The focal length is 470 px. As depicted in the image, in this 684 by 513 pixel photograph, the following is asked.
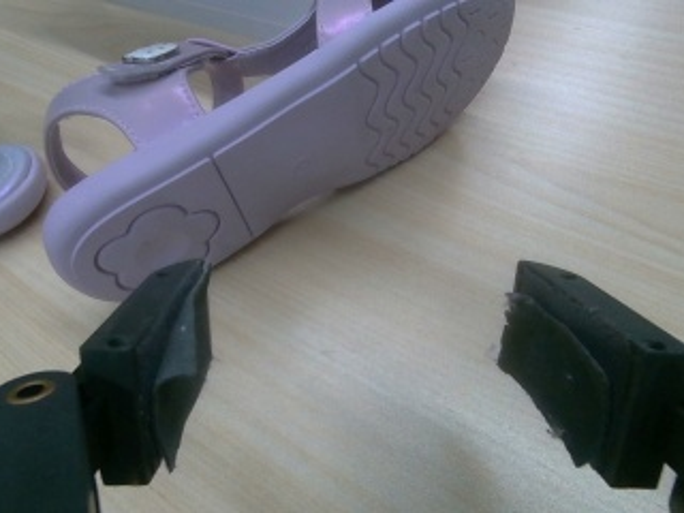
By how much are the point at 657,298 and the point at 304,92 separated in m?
0.127

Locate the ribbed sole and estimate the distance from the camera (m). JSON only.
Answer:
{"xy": [291, 137], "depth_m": 0.138}

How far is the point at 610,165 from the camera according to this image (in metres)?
0.188

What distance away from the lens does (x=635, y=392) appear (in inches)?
2.64

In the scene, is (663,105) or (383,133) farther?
(663,105)

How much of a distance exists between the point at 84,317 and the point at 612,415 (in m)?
0.156

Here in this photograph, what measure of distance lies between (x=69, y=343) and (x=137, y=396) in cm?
11.0

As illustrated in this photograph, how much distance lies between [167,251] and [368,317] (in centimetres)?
6.7

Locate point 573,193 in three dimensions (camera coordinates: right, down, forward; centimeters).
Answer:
(8.7, -2.4, 18.0)

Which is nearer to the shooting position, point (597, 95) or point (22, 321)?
point (22, 321)

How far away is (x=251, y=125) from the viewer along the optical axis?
128 mm

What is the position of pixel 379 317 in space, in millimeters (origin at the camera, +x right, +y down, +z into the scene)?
(12, 20, 152)

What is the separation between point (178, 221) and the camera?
5.22 inches

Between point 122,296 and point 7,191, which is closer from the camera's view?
point 122,296

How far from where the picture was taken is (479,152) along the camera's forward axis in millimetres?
196

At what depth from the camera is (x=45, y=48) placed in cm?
27.0

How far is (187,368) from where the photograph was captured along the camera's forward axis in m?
0.075

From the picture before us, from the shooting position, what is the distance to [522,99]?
0.707 feet
